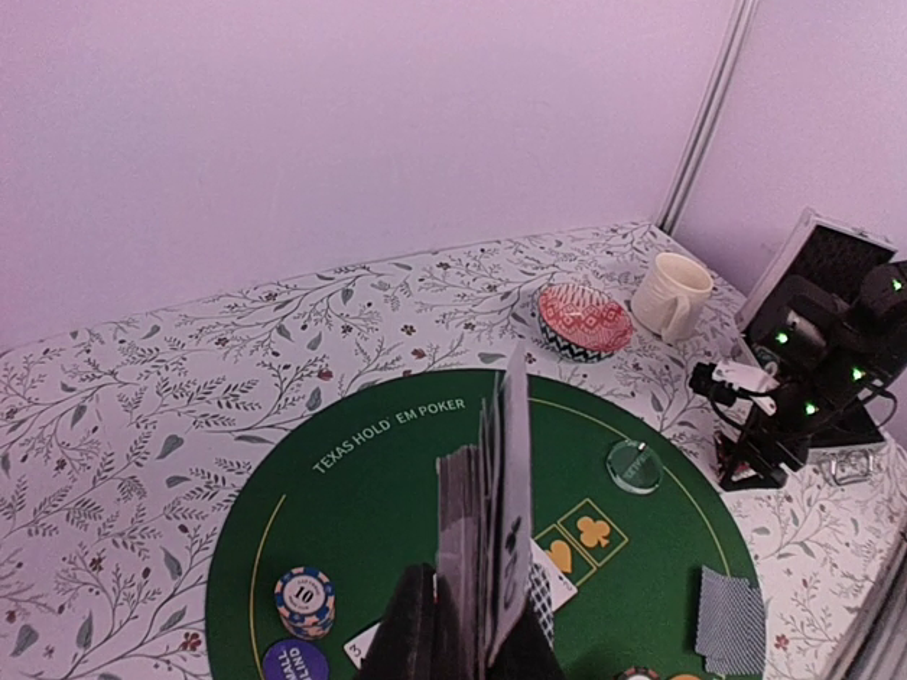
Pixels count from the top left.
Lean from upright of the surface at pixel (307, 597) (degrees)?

About 89°

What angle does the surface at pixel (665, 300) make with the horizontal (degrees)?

About 87°

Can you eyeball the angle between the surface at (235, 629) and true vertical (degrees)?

About 90°

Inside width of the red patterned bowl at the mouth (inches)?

About 4.3 inches

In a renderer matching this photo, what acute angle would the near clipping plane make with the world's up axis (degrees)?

About 42°

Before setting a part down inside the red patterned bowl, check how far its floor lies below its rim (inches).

About 1.7 inches

